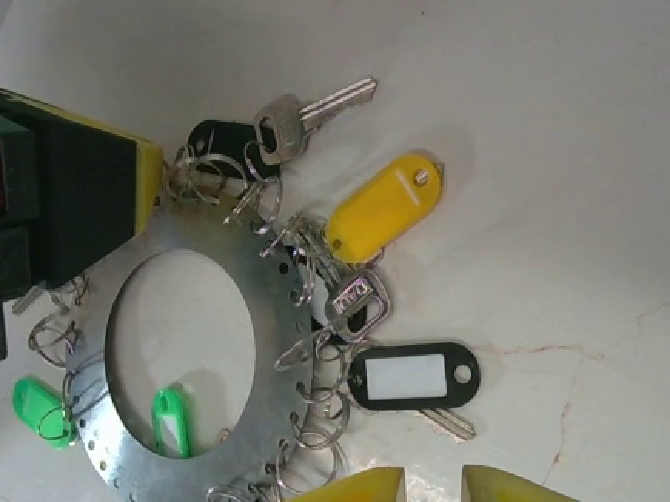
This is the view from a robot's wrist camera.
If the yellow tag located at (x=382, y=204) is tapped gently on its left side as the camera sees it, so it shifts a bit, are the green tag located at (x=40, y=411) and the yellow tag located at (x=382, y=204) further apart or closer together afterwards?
Further apart
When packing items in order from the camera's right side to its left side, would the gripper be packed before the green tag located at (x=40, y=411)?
Yes
